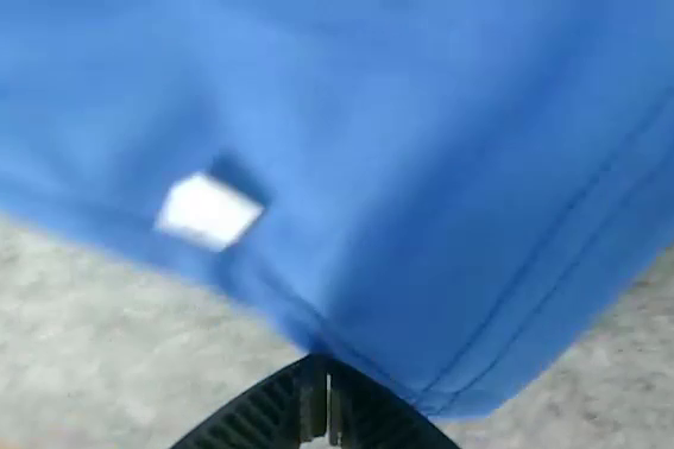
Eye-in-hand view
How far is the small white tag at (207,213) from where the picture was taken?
approximately 12cm

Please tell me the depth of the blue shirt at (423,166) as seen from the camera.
approximately 10cm

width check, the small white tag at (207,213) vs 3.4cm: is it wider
no

